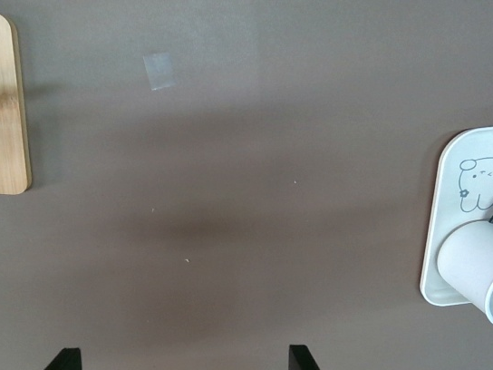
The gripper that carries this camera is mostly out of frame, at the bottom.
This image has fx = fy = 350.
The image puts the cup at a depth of 374mm.
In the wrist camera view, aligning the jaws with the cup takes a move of 287mm to the right and 9mm up.
